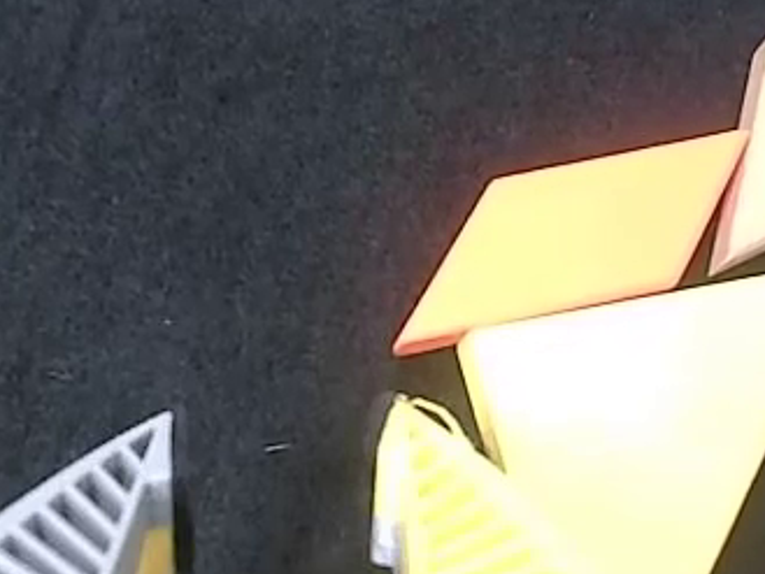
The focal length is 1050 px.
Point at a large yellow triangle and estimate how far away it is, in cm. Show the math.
Pixel: (633, 412)
Edges: (488, 328), (764, 456)
Span in pixels = √((764 - 488)² + (456 - 328)²) = 304 px
Real span ≈ 4.7 cm
Distance = focal length × real span / span in pixels = 1050 × 4.7 / 304 = 16.2 cm
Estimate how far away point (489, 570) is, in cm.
10.8
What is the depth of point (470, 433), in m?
0.171
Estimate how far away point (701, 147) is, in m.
0.188
